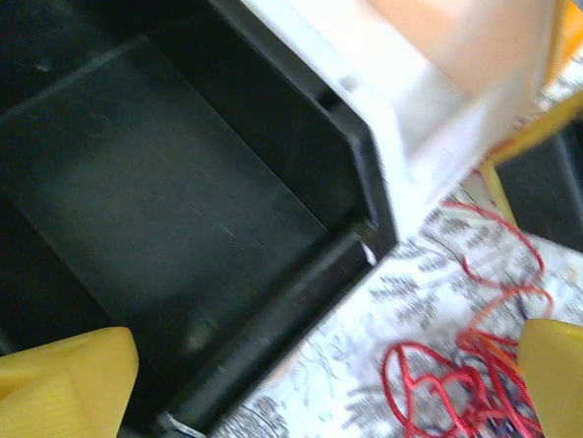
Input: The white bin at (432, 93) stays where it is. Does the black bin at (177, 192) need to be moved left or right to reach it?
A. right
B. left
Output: A
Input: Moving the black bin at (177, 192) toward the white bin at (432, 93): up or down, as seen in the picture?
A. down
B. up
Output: B
